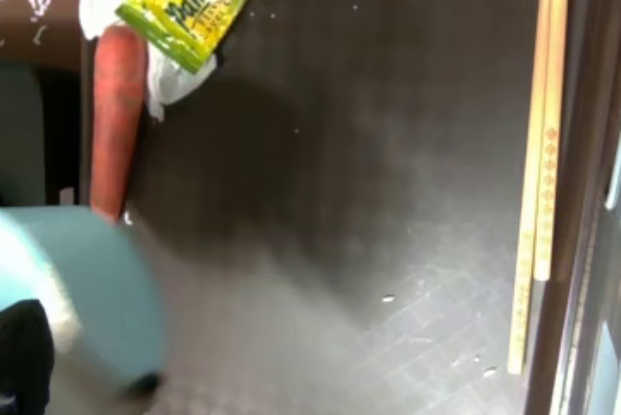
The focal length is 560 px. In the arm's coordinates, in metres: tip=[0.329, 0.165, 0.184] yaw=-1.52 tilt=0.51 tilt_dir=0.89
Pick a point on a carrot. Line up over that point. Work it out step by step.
Carrot: at (119, 52)
Spot straight below the gripper: (497, 181)
Gap right in the picture ~ -0.210 m
Gap up in the picture ~ 0.065 m
Picture right, in the arm's axes = (cos(yaw), sin(yaw)) = (cos(-1.52), sin(-1.52)) = (0.051, -0.999)
Picture up, in the arm's axes = (-sin(yaw), cos(yaw)) = (0.999, 0.051)
Move = gap right * picture right + gap up * picture up = -0.210 * (0.051, -0.999) + 0.065 * (0.999, 0.051) = (0.054, 0.213) m
Target = tip + move = (0.329, 0.165) + (0.054, 0.213) = (0.383, 0.378) m
Distance to move = sqrt(0.054**2 + 0.213**2) = 0.220 m
Already lined up (within 0.02 m)? 0.220 >= 0.02, so no
